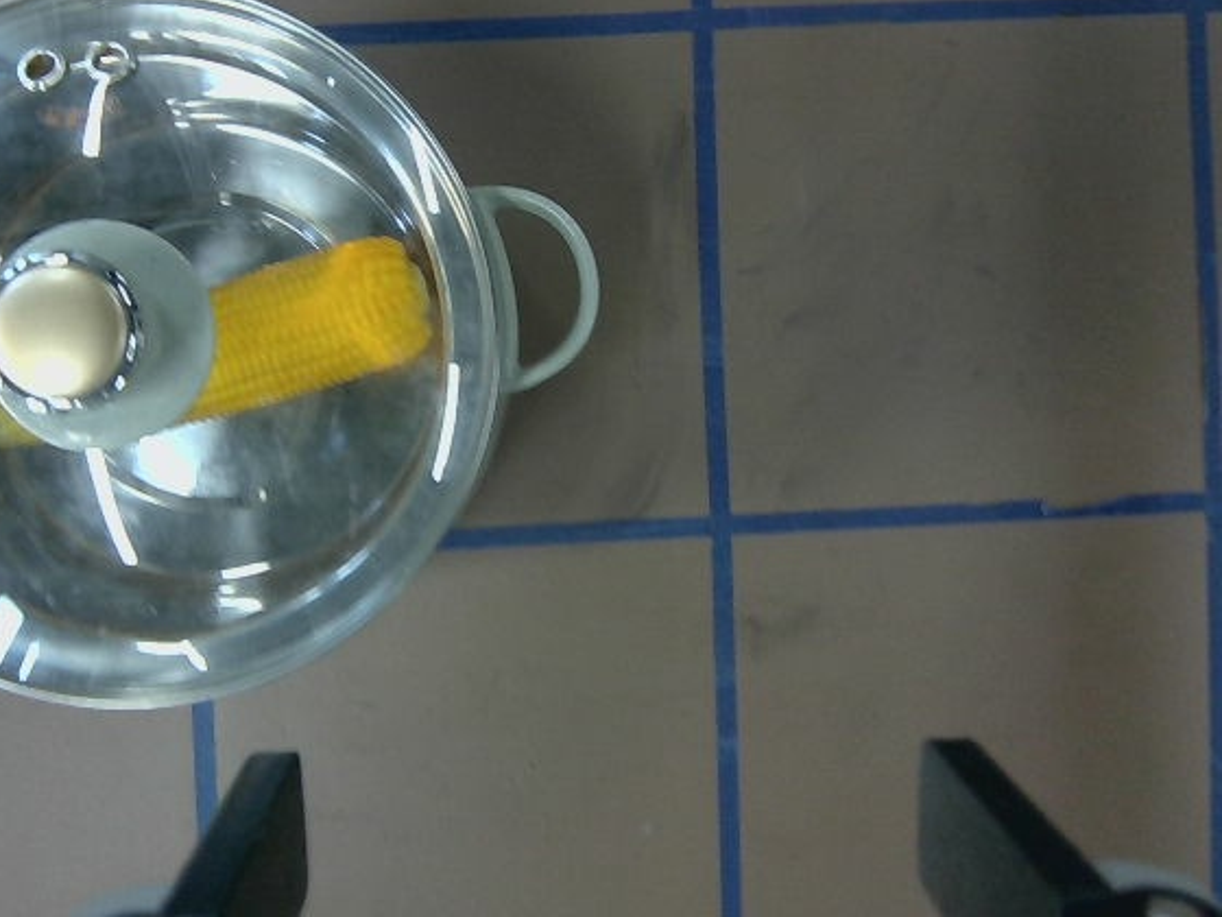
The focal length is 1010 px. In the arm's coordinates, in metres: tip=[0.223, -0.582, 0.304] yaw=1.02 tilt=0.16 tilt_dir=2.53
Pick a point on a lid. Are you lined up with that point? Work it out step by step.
Lid: pixel (262, 568)
Where the gripper would land: (553, 563)
Error right in the picture ≈ -0.118 m
Error up in the picture ≈ 0.005 m
Picture right, in the arm's axes = (cos(yaw), sin(yaw)) = (cos(1.02), sin(1.02)) = (0.523, 0.852)
Picture up, in the arm's axes = (-sin(yaw), cos(yaw)) = (-0.852, 0.523)
Move = error right * picture right + error up * picture up = -0.118 * (0.523, 0.852) + 0.005 * (-0.852, 0.523) = (-0.066, -0.098) m
Target = tip + move = (0.223, -0.582) + (-0.066, -0.098) = (0.157, -0.680) m
Length of the move = sqrt((-0.066)^2 + (-0.098)^2) = 0.118 m
Lined up (within 0.02 m)? 0.118 >= 0.02, so no
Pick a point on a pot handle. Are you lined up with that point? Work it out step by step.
Pot handle: pixel (559, 284)
Where the gripper would land: (553, 563)
Error right in the picture ≈ 0.005 m
Error up in the picture ≈ 0.126 m
Picture right, in the arm's axes = (cos(yaw), sin(yaw)) = (cos(1.02), sin(1.02)) = (0.523, 0.852)
Picture up, in the arm's axes = (-sin(yaw), cos(yaw)) = (-0.852, 0.523)
Move = error right * picture right + error up * picture up = 0.005 * (0.523, 0.852) + 0.126 * (-0.852, 0.523) = (-0.105, 0.070) m
Target = tip + move = (0.223, -0.582) + (-0.105, 0.070) = (0.118, -0.512) m
Length of the move = sqrt((-0.105)^2 + 0.070^2) = 0.126 m
Lined up (within 0.02 m)? 0.126 >= 0.02, so no
